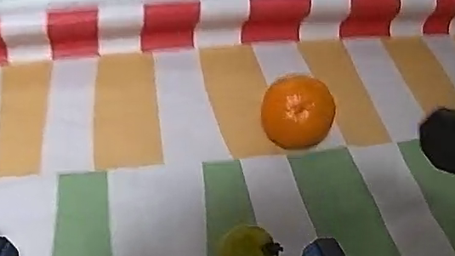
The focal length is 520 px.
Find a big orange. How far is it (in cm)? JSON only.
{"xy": [295, 107], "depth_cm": 27.2}
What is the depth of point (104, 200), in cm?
26.5
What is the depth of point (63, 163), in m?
0.286
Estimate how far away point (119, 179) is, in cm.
27.6
